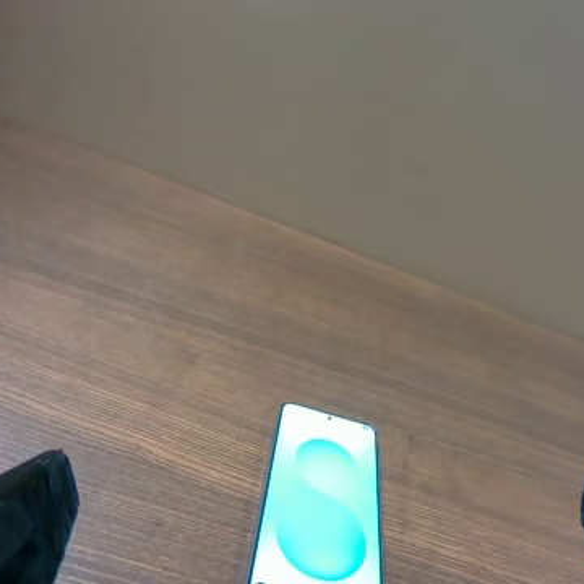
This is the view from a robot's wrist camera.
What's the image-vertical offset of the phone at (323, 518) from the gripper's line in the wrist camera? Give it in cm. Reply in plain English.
Around 17.2 centimeters down, I think.
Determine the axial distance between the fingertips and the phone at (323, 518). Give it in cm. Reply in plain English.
13.9 centimeters forward.
